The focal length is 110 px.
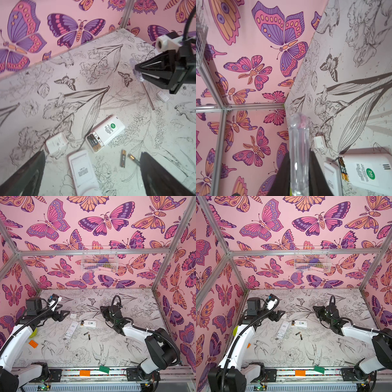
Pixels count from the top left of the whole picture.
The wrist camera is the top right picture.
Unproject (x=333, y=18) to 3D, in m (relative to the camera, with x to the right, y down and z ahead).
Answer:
(0.109, -0.203, 0.291)

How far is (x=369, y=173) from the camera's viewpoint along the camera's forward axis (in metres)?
0.190

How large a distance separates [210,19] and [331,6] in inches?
14.18

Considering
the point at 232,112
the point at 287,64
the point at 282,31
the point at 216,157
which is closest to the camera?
the point at 282,31

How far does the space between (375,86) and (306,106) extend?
0.287 m

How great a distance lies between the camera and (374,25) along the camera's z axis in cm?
19.1

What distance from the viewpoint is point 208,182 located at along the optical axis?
571 mm

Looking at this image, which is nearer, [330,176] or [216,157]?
[330,176]

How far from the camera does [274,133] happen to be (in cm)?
76.3

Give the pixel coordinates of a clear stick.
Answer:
[298, 144]

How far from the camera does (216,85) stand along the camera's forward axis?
1.857 ft

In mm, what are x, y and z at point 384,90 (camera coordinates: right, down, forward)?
(153, -12, 178)

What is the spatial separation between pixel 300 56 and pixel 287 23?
0.493 feet

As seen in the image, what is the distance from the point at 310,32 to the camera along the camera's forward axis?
0.421 meters

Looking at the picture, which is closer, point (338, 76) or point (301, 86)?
point (338, 76)

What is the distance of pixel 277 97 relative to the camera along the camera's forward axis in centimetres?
78.2

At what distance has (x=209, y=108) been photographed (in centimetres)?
70.2

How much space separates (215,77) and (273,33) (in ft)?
1.155
